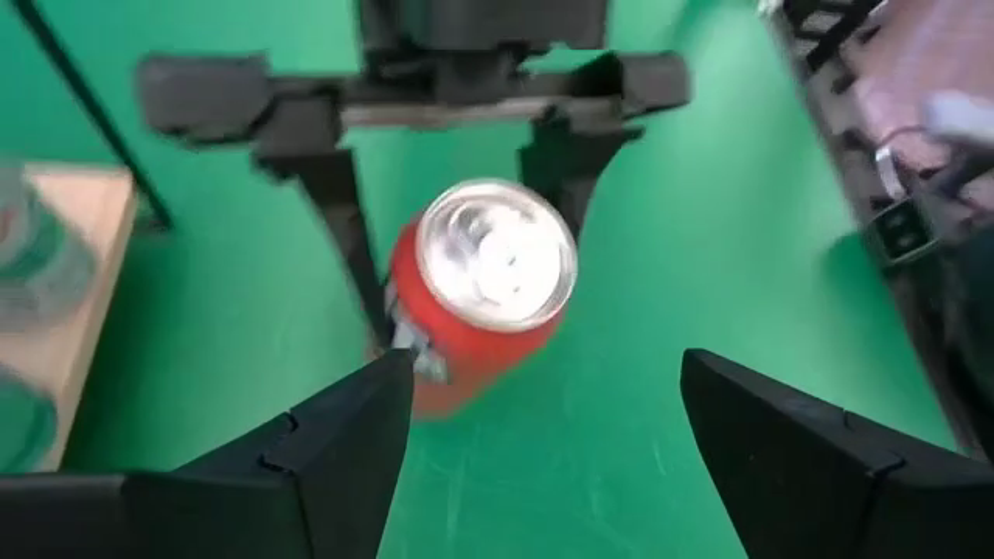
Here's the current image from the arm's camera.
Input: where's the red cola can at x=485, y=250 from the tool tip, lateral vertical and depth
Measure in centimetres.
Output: left: 1.5, up: 1.1, forward: 5.7
